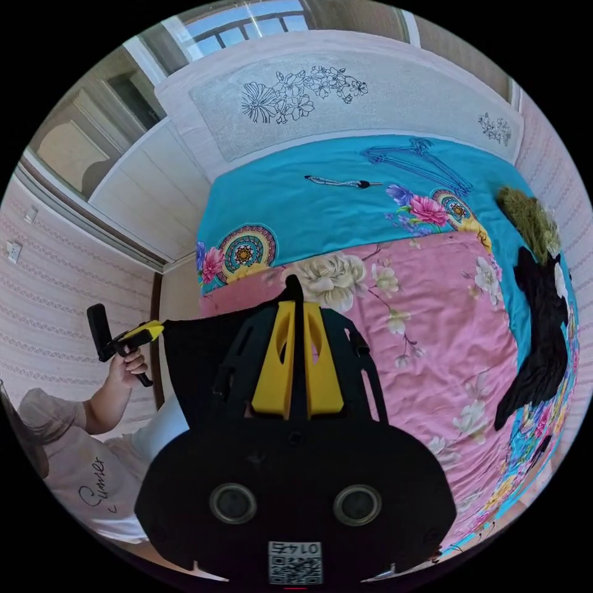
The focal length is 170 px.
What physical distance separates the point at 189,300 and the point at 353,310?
1.214 meters

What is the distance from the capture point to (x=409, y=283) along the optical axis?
326 mm

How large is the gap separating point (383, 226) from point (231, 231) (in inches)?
16.37

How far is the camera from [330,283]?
362 mm

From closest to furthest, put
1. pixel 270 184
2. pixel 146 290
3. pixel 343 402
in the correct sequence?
pixel 343 402
pixel 270 184
pixel 146 290

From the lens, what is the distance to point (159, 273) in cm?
125.4

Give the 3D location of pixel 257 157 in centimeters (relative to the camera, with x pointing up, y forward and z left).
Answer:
(55.2, 51.5, 14.6)

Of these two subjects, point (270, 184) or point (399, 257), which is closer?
point (399, 257)

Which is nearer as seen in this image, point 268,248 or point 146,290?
point 268,248

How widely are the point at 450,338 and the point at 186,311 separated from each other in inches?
56.11

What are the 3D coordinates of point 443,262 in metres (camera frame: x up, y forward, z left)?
(0.096, 0.317, -0.347)

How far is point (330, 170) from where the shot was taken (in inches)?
17.93

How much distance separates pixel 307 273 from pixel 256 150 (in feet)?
1.802

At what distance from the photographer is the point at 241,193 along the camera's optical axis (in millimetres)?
493

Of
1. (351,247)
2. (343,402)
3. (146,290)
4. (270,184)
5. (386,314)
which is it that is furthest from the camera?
(146,290)

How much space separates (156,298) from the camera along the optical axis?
3.940 feet

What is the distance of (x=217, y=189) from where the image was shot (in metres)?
0.526

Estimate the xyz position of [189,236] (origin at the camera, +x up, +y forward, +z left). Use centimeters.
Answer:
(46.6, 104.8, 75.4)

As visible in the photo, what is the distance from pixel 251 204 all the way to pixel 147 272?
4.248ft

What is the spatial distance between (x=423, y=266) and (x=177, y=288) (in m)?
1.522

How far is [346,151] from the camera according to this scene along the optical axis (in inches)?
18.18

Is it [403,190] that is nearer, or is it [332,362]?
[332,362]

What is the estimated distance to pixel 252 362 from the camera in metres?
0.075
